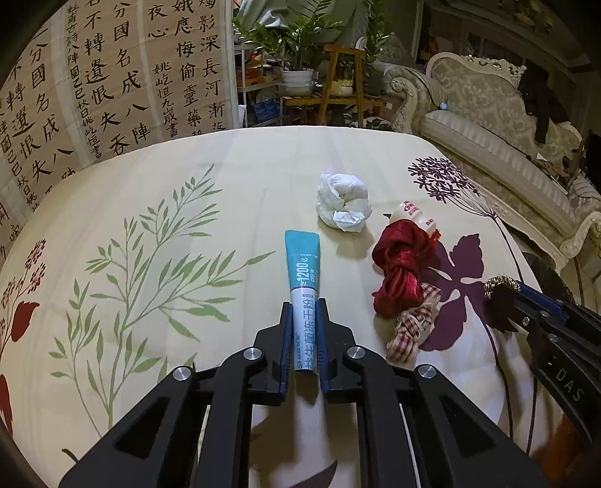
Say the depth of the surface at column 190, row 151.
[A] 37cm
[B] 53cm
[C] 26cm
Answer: C
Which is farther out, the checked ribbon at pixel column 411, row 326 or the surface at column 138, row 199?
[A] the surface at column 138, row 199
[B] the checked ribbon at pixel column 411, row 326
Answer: A
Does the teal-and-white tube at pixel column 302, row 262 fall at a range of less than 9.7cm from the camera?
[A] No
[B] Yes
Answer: A
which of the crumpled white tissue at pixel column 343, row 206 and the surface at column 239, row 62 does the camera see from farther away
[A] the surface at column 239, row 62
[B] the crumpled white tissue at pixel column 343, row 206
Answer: A
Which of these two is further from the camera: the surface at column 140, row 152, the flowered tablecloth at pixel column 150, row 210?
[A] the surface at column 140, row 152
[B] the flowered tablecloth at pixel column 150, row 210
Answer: A
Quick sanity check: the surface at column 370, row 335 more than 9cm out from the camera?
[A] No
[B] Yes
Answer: B
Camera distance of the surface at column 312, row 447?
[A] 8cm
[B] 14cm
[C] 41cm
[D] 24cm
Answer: A
